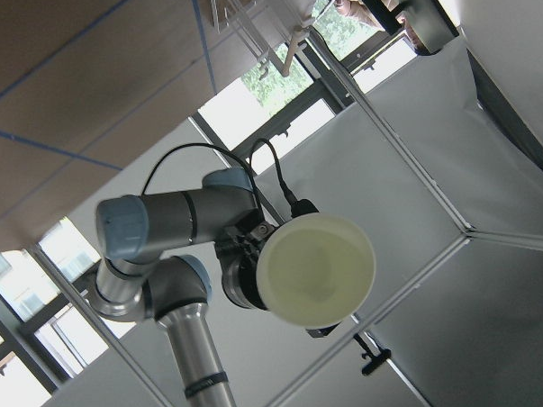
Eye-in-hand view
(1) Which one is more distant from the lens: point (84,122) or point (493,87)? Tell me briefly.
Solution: Looks like point (493,87).
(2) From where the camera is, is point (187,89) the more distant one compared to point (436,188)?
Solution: no
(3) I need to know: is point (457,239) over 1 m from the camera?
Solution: yes
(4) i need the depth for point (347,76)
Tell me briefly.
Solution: It's roughly 1.40 m from the lens.
